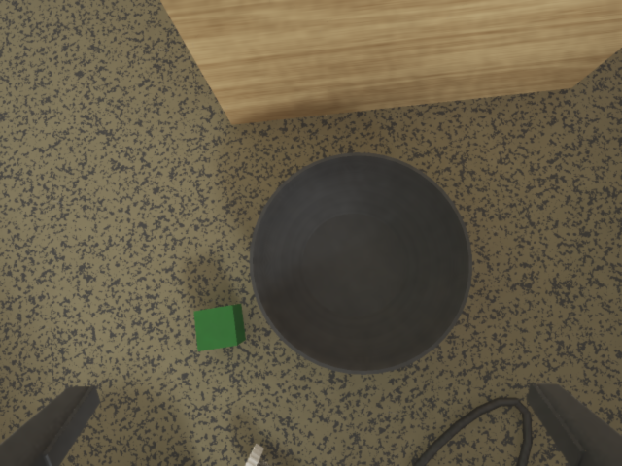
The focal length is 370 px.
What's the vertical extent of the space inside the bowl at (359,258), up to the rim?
about 0.057 metres

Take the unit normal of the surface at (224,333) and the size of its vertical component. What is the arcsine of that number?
about 90°

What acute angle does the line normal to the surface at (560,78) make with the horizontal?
about 0°

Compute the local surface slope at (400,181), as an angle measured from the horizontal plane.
about 69°

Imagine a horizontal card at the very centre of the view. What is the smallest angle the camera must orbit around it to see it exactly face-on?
about 9°

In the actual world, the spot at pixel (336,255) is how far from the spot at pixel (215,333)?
about 0.119 metres

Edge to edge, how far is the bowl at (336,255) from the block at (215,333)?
about 0.030 metres

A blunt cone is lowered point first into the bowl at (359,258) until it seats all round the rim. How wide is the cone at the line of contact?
about 0.155 metres

